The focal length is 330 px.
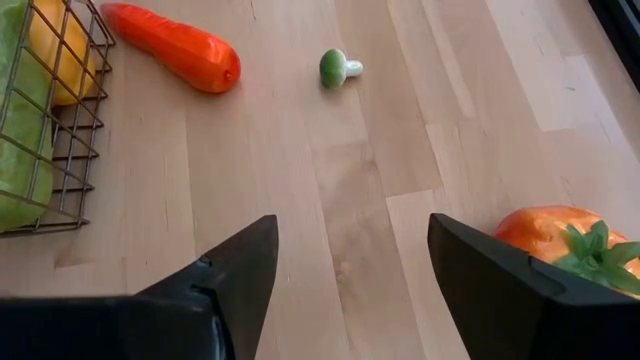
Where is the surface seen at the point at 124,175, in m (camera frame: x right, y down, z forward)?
(-0.148, -0.004, 0.244)

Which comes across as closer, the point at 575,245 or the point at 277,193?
the point at 575,245

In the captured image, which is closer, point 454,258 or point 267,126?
point 454,258

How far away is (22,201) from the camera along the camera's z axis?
176 mm

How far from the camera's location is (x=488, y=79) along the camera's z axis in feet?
0.93

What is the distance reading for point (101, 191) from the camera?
0.24m

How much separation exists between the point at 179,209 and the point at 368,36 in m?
0.22

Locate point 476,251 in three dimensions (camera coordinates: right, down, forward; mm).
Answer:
(38, 17, 77)

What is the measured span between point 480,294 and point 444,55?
264 mm

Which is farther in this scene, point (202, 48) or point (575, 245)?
point (202, 48)

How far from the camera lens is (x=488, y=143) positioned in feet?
0.86

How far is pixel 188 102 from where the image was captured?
10.41 inches

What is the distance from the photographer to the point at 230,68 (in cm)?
24.7

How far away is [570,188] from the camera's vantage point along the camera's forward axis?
0.826ft

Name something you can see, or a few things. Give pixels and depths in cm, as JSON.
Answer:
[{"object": "small green mushroom", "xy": [338, 68], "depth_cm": 25.4}, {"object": "carrot", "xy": [171, 45], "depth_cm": 25.1}]

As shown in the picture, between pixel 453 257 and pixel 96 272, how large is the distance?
0.24 meters

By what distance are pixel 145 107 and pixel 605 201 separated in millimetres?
373

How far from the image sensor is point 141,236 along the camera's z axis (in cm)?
23.0
